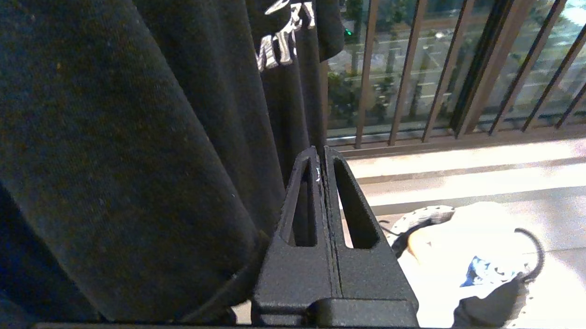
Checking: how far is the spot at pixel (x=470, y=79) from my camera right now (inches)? About 39.6 inches.
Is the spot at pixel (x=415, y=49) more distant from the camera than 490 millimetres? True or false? True
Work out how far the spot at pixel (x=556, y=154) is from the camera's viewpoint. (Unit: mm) Somewhere near 1121 millimetres.
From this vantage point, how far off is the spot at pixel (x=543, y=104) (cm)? Looks like 104.8 centimetres.
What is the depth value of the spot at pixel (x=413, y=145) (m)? 1.142 metres, roughly.
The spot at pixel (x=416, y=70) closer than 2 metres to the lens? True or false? True
